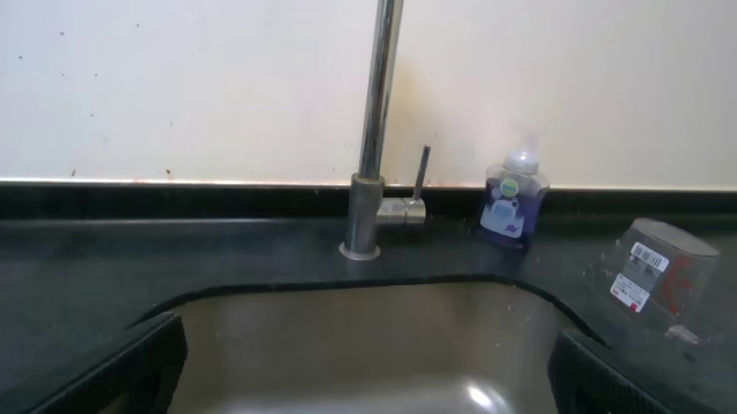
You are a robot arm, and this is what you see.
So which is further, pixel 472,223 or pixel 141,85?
Pixel 472,223.
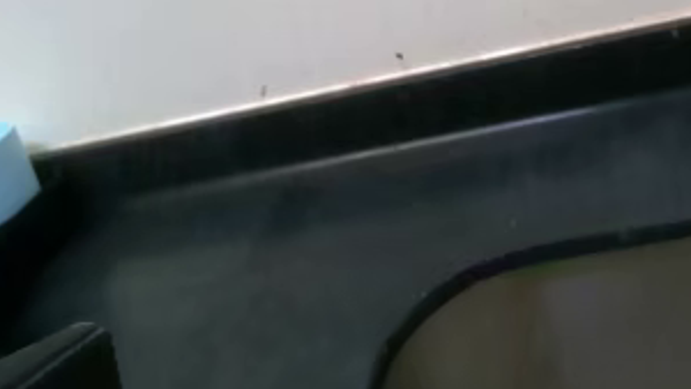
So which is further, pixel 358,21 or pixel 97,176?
Pixel 97,176.
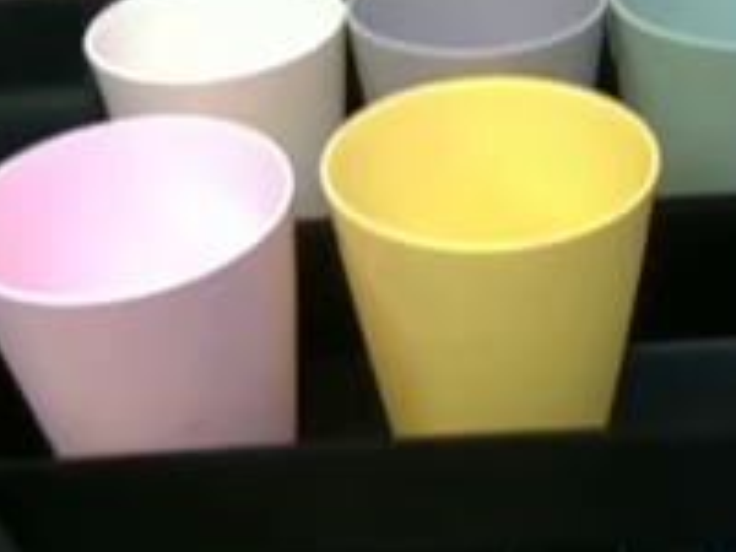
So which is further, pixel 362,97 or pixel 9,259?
Pixel 362,97.
